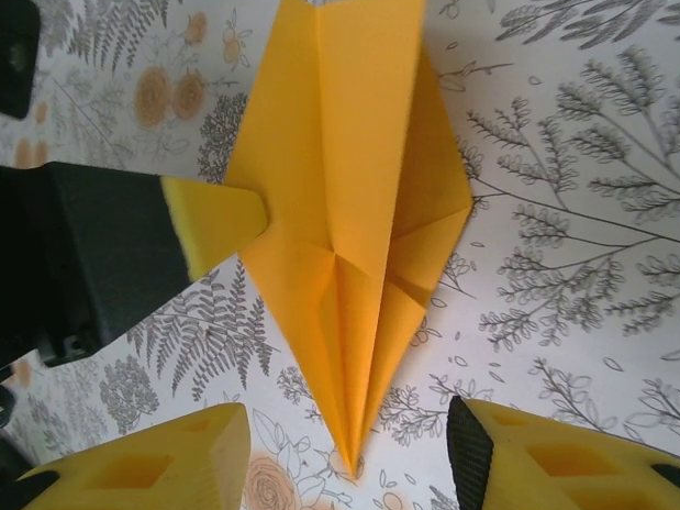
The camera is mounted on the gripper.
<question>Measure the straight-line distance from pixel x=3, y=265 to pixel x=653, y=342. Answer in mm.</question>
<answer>Around 197 mm, point to point.</answer>
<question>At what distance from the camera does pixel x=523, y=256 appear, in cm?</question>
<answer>Looks like 15.0 cm.</answer>
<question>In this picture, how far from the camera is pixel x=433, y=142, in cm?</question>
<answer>16.3 cm from the camera.</answer>
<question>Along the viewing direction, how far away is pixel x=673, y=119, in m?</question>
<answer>Somewhere near 0.126 m.</answer>
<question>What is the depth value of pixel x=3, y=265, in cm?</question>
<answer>12.7 cm, roughly.</answer>
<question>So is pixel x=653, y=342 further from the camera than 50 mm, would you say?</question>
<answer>yep</answer>
